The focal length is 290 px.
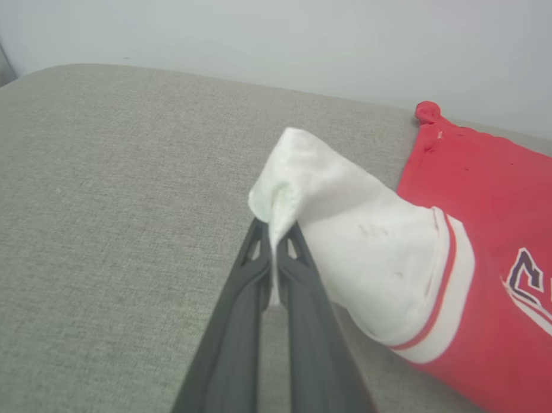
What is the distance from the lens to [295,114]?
1.085 feet

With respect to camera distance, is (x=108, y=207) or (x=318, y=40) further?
(x=318, y=40)

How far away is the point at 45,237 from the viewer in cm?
19.1

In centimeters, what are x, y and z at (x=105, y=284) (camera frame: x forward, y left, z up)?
(17.5, 10.1, -4.6)

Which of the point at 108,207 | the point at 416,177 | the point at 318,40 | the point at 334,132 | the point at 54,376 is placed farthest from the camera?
the point at 318,40

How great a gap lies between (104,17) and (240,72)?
0.264 metres

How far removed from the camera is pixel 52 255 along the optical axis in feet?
0.602

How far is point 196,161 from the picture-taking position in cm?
25.2

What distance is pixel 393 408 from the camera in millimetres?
146

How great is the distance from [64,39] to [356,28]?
56.3 cm

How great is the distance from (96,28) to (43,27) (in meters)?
0.116

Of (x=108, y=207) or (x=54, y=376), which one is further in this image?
(x=108, y=207)

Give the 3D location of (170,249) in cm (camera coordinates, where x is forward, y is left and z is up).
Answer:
(19.2, 6.9, -2.8)

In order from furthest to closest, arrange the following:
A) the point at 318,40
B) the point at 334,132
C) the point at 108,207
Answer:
the point at 318,40 > the point at 334,132 > the point at 108,207

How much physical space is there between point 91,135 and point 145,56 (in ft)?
1.261

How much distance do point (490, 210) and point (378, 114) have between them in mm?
181

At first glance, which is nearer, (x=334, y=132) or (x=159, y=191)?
(x=159, y=191)

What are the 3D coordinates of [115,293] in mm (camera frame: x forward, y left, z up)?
(172, 94, -51)

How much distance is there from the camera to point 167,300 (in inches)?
6.74

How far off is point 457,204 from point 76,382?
28.1 cm

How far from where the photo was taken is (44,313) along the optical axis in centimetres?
16.2

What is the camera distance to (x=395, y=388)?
152 mm

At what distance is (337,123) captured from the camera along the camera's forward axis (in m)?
0.326
